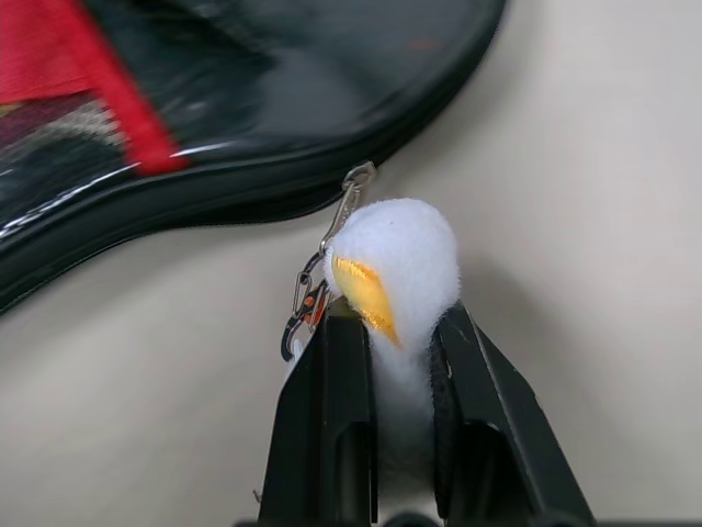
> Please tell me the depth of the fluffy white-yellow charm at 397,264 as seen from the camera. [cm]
7.3 cm
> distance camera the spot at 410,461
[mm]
70 mm
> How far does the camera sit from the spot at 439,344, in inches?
2.7 in
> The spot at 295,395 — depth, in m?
0.064 m
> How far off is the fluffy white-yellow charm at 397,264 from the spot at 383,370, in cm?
1.8 cm
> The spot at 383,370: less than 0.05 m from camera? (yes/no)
No
